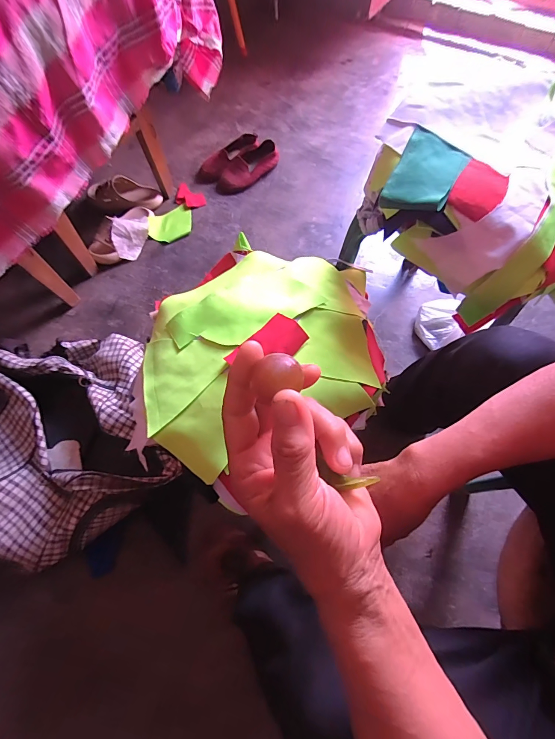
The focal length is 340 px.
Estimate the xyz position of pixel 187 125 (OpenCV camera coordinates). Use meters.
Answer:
(-0.316, -0.855, 1.176)

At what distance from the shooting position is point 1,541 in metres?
0.61

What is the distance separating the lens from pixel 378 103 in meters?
1.31

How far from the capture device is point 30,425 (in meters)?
0.68

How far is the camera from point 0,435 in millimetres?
695

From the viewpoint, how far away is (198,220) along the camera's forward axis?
1006mm

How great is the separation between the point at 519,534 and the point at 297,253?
814 mm

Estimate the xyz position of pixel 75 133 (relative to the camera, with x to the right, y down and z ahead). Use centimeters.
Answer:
(-36.2, -42.3, 60.1)

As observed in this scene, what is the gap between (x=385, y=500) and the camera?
0.32 meters

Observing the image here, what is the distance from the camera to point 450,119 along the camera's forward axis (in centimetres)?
45.5

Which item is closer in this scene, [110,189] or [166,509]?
[166,509]

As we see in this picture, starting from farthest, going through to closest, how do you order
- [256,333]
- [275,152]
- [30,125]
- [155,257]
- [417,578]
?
[275,152], [155,257], [417,578], [30,125], [256,333]

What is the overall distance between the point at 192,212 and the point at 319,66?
937 millimetres

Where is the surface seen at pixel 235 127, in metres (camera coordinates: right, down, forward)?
(-0.153, -0.880, 1.221)

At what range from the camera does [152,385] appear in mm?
455

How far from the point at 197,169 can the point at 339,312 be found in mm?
922

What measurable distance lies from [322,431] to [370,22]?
6.610 ft

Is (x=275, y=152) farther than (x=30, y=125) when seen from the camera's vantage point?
Yes

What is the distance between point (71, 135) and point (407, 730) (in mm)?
856

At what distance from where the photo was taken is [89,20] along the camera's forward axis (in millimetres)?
536

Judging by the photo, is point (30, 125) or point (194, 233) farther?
point (194, 233)

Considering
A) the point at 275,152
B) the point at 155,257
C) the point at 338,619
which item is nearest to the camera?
the point at 338,619

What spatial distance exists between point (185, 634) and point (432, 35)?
2383mm
